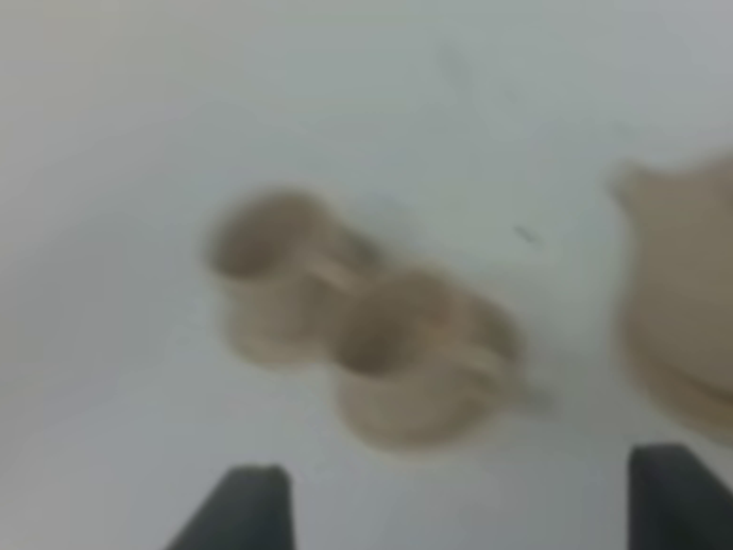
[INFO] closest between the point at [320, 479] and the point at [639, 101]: point at [320, 479]
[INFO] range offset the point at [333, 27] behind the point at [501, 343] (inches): 7.5
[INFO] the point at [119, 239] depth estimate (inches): 23.2
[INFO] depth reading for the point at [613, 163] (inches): 19.5
